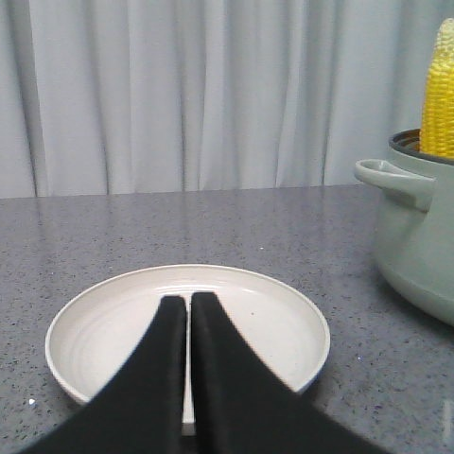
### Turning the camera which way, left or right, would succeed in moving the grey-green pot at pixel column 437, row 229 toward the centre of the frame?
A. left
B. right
B. right

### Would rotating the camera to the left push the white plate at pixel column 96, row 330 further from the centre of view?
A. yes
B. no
B. no

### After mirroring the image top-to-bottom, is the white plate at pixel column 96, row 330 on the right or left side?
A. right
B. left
B. left

